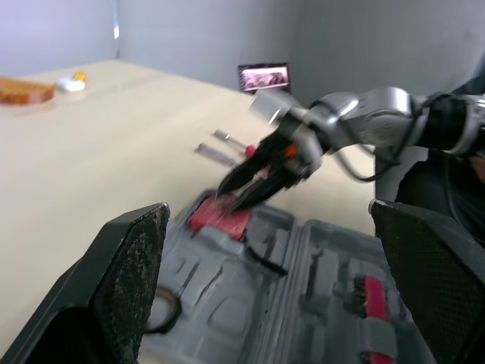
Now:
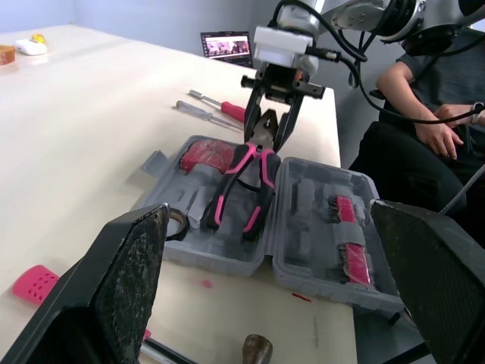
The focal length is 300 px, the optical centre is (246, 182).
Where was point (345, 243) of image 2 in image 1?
[370, 351]
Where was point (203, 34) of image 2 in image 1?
[240, 66]
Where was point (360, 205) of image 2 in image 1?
[393, 292]
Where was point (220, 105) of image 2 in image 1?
[245, 148]
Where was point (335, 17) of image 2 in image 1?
moved
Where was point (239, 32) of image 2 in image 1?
[277, 64]
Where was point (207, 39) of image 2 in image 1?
[244, 72]
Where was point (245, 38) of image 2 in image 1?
[284, 69]
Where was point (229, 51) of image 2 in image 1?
[266, 82]
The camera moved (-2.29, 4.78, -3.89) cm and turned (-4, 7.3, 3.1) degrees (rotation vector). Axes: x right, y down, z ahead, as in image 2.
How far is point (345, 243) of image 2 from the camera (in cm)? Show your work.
Match in image 1: (370, 351)
Lens distortion: small
Without the rotation = (370, 351) rotated by (4, -7.3, -3.1) degrees = (332, 313)
Disparity in y = 313 − 243 = 70 px
Pixels from centre = 313 − 182 = 131 px
Depth = (focal length × move down − pixels from centre × move ahead) ÷ disparity = (300 × 4.78 − 131 × (-3.89)) ÷ 70 = (1434 − (-509.59)) ÷ 70 = 1943.59 ÷ 70 = 27.8 cm
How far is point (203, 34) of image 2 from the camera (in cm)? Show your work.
Match in image 1: (240, 66)
Lens distortion: small
Without the rotation = (240, 66) rotated by (4, -7.3, -3.1) degrees = (194, 41)
Disparity in x = 194 − 203 = -9 px, too small to triangulate
Depth ≈ 102.6 cm
